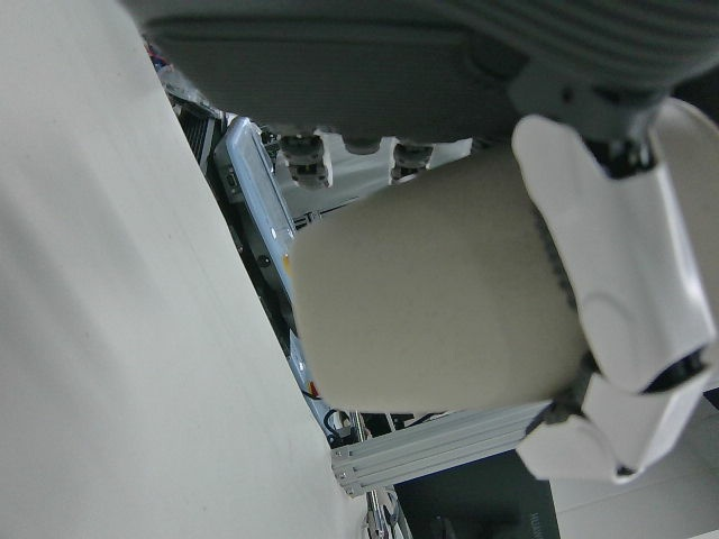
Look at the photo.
Q: How far does the camera sit from pixel (152, 336)?
A: 0.311 m
Q: Find the distance between pixel (46, 98) and the camera.
A: 0.276 m
Q: Say whether pixel (36, 459) is located less than 0.3 m from the camera that shot this.
A: yes
